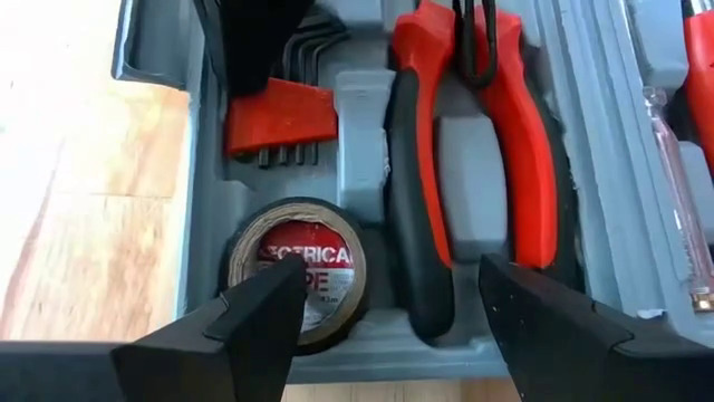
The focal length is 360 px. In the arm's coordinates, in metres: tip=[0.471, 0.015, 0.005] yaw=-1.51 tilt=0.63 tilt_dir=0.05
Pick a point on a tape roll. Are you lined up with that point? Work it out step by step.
Tape roll: pixel (302, 266)
Going straight down, the gripper lands at: (393, 267)
Offset right in the image: about -0.026 m
Offset up in the image: about 0.000 m
Image right, in the arm's axes = (cos(yaw), sin(yaw)) = (cos(-1.51), sin(-1.51)) = (0.061, -0.998)
Image up, in the arm's axes = (-sin(yaw), cos(yaw)) = (0.998, 0.061)
Move = offset right * image right + offset up * image up = -0.026 * (0.061, -0.998) + 0.000 * (0.998, 0.061) = (-0.002, 0.026) m
Goal = tip + move = (0.471, 0.015) + (-0.002, 0.026) = (0.469, 0.041) m
Distance to move = sqrt((-0.002)^2 + 0.026^2) = 0.026 m
Lined up (within 0.02 m)? 0.026 >= 0.02, so no
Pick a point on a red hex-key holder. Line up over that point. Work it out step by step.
Red hex-key holder: pixel (281, 120)
Going straight down, the gripper lands at: (393, 267)
Offset right in the image: about -0.034 m
Offset up in the image: about 0.043 m
Image right, in the arm's axes = (cos(yaw), sin(yaw)) = (cos(-1.51), sin(-1.51)) = (0.061, -0.998)
Image up, in the arm's axes = (-sin(yaw), cos(yaw)) = (0.998, 0.061)
Move = offset right * image right + offset up * image up = -0.034 * (0.061, -0.998) + 0.043 * (0.998, 0.061) = (0.041, 0.037) m
Goal = tip + move = (0.471, 0.015) + (0.041, 0.037) = (0.512, 0.052) m
Distance to move = sqrt(0.041^2 + 0.037^2) = 0.055 m
Lined up before the move (within 0.02 m)? 0.055 >= 0.02, so no
